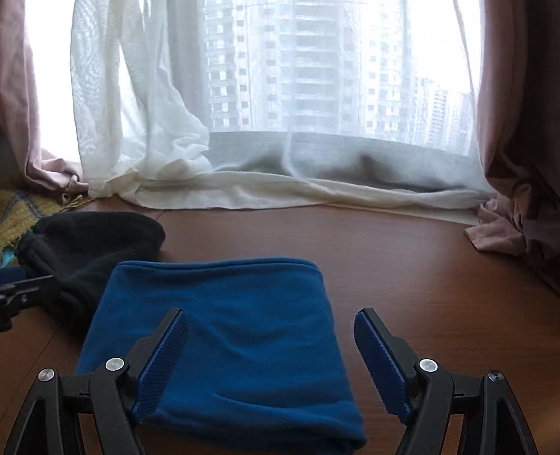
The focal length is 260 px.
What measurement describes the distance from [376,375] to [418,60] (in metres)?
0.470

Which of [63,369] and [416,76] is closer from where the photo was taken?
[63,369]

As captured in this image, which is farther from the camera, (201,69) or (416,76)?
(201,69)

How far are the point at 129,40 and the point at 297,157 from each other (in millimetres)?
447

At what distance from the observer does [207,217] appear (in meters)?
0.487

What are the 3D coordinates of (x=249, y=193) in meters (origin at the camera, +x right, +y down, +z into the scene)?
(-0.063, -0.071, 0.536)

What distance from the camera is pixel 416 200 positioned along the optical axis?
1.676 feet

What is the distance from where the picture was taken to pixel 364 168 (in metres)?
0.527

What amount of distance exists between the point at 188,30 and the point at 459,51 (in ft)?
1.631

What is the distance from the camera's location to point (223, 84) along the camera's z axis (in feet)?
1.529

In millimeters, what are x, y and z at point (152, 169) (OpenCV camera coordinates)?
(-286, -133, 536)

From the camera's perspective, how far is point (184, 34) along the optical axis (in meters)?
0.391

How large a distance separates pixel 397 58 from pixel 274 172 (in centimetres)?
34.4

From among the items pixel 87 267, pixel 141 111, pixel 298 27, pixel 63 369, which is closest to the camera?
pixel 63 369

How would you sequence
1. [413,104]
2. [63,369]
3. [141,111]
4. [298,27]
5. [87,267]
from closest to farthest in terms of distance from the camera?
1. [63,369]
2. [87,267]
3. [298,27]
4. [413,104]
5. [141,111]

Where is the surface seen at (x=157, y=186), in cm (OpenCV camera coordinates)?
(-28.5, -9.7, 56.3)

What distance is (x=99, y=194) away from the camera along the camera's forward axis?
1.782ft

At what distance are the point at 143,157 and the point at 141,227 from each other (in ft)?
0.872

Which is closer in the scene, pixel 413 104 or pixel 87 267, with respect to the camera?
pixel 87 267

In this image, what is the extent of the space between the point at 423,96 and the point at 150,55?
0.533 meters

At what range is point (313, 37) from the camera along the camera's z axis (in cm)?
36.2

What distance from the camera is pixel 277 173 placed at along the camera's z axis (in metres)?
0.559

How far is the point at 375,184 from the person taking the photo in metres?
0.538
